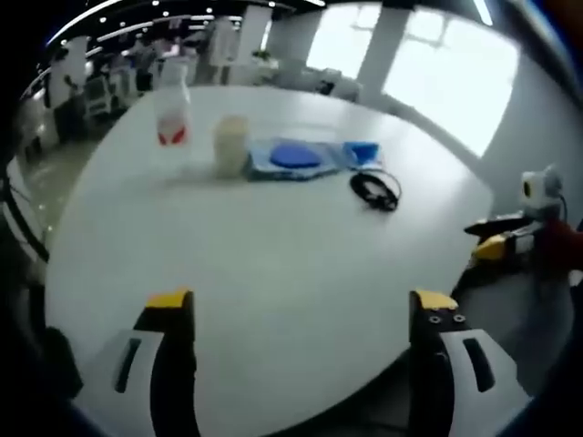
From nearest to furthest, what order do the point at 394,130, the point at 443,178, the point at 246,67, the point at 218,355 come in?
the point at 218,355
the point at 443,178
the point at 394,130
the point at 246,67

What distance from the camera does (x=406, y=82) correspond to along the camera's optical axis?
1.896 meters

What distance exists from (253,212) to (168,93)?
0.669ft

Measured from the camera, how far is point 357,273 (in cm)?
22.5

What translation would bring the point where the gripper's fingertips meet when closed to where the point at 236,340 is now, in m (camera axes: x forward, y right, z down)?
(0.015, -0.054, 0.063)

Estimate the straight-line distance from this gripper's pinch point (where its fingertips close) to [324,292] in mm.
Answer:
86

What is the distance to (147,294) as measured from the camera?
136 mm

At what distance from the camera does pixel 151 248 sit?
17.1 centimetres

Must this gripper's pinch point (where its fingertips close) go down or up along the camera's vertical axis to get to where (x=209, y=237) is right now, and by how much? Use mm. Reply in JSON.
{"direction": "up", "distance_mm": 24}

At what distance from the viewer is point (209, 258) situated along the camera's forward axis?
19.0cm

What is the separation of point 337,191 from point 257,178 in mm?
141

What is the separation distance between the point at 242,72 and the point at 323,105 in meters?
2.280

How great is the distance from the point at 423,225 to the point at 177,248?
1.394 ft

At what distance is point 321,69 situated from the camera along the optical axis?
7.738 feet

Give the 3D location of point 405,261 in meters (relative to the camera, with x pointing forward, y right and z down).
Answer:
(0.258, 0.163, 0.073)

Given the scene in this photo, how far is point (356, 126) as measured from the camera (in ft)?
2.381

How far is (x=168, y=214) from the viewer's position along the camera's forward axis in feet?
0.688

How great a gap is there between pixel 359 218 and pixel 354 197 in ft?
0.175

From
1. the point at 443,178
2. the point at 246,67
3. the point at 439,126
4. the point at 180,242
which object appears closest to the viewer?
the point at 180,242

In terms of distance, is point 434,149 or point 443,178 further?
point 434,149

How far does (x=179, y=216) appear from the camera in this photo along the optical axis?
0.703 ft

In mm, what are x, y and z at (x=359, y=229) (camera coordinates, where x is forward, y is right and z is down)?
(282, 90, 23)

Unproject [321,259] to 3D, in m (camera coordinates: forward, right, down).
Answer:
(0.227, 0.026, 0.055)

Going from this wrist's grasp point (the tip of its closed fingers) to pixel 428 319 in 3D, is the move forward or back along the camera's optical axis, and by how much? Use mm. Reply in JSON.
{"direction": "back", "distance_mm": 57}

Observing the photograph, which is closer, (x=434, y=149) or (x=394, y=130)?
(x=394, y=130)

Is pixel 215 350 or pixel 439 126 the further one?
pixel 439 126

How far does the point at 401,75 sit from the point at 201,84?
8.825ft
